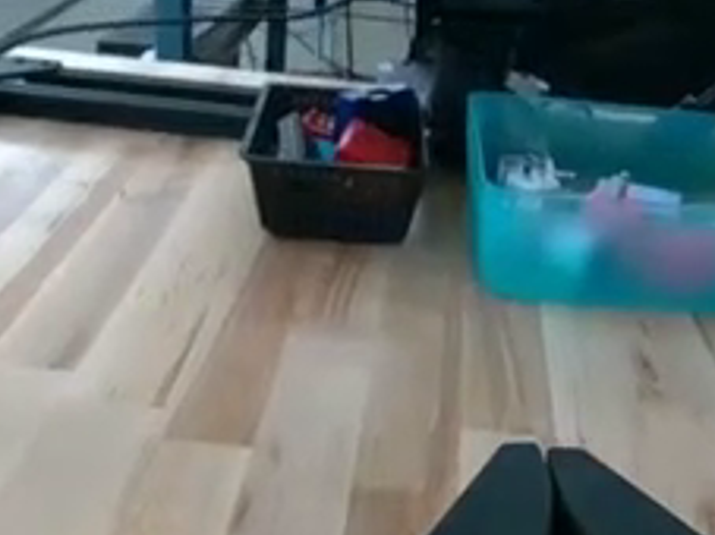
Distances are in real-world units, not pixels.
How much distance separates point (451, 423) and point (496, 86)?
347 mm

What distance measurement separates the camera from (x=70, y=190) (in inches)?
26.83

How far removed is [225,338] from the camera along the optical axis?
525 millimetres

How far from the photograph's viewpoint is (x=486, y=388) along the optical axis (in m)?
0.495

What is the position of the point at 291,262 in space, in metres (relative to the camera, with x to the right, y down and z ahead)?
(-0.037, -0.002, 0.605)

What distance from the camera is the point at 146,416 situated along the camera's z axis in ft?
1.504

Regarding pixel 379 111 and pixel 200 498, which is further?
pixel 379 111

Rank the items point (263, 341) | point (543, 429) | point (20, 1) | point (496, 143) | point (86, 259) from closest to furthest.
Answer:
point (543, 429) < point (263, 341) < point (86, 259) < point (496, 143) < point (20, 1)

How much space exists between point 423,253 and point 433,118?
148 mm

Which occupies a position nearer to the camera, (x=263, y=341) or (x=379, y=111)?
(x=263, y=341)

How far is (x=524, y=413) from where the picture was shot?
476 millimetres

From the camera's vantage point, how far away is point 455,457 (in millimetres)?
443

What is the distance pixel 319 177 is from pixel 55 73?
13.21 inches

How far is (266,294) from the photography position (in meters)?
0.571

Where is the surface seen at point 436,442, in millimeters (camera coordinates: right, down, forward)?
(36, 78, 452)

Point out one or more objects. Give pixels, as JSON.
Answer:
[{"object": "black bin", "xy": [332, 158]}]

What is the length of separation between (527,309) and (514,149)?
0.644ft

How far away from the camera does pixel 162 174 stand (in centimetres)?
71.6
